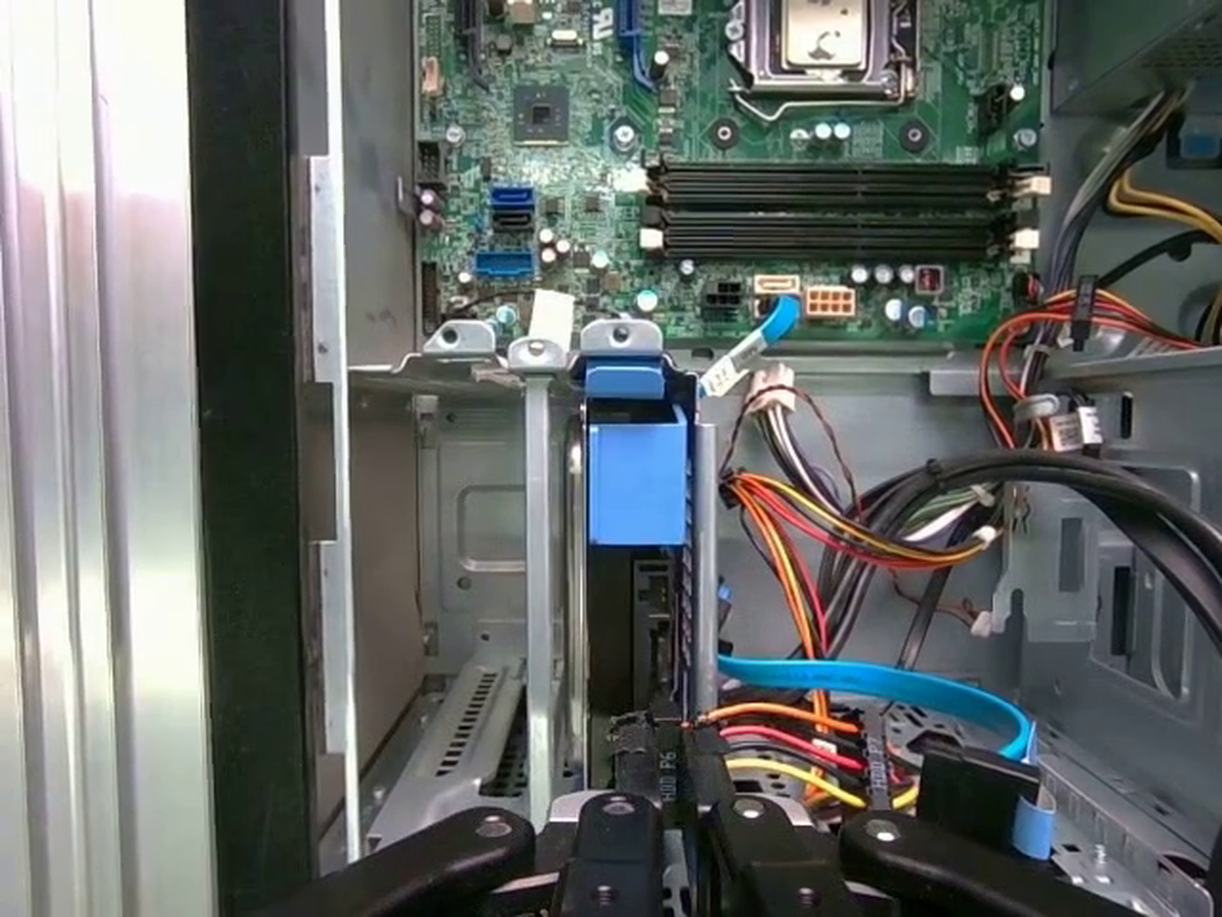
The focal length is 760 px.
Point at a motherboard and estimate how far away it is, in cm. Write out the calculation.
Position in the image: (680, 163)
Opposite edges: (417, 172), (1039, 172)
Size in the image = 1039 - 417 = 622 px
True size ≈ 23.8 cm
Depth = focal length · true size / size in the image = 760 · 23.8 / 622 = 29.1 cm
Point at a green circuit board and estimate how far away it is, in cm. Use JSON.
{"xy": [485, 138], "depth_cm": 29.5}
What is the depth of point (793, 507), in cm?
25.4
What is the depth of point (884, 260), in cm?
29.6
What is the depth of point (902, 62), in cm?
29.2
